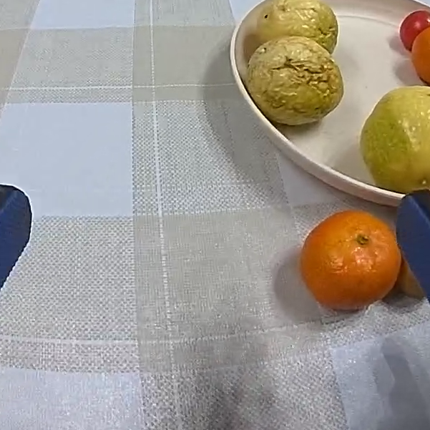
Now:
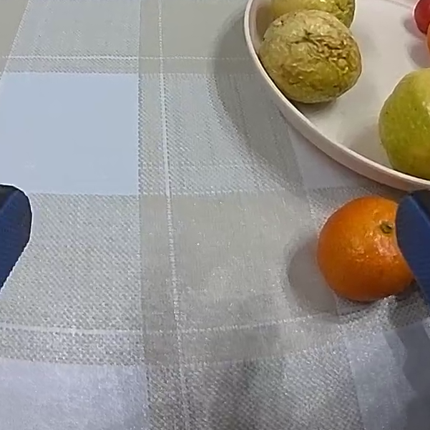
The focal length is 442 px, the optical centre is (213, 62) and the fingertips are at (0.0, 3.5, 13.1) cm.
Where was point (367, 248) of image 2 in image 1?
[345, 259]
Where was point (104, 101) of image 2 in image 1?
[99, 128]
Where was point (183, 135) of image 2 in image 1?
[174, 159]
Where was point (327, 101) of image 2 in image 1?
[310, 123]
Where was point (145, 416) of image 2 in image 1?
[140, 420]
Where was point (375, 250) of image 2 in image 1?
[353, 261]
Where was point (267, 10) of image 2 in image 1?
[253, 37]
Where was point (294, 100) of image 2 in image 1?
[278, 123]
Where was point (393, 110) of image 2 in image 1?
[372, 129]
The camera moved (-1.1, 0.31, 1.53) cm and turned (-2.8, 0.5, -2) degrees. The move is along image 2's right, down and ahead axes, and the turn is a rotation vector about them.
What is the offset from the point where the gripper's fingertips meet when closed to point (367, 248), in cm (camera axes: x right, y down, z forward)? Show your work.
Match in image 1: (345, 259)
Lens distortion: too large to triangulate
Depth by eye ≈ 17.1 cm
Right of the camera ≈ 6.7 cm
Down from the camera ≈ 8.0 cm
From the fingertips = (right, down, depth) - fingertips = (6.7, 8.0, 17.1) - (0.0, 3.5, 13.1) = (6.7, 4.5, 4.0) cm
If I closed now, would that point be between the fingertips? no
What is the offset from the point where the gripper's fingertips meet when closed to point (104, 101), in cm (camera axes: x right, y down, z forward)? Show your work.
Match in image 1: (99, 128)
Lens distortion: too large to triangulate
Depth by eye ≈ 27.0 cm
Right of the camera = (x - centre x) · depth / focal length = (104 - 213) · 27.0 / 442 = -6.7 cm
Down from the camera = (y - centre y) · depth / focal length = (101 - 62) · 27.0 / 442 = 2.4 cm
From the fingertips = (right, down, depth) - fingertips = (-6.7, 2.4, 27.0) - (0.0, 3.5, 13.1) = (-6.7, -1.1, 13.9) cm
If I closed now, would that point be between the fingertips? no
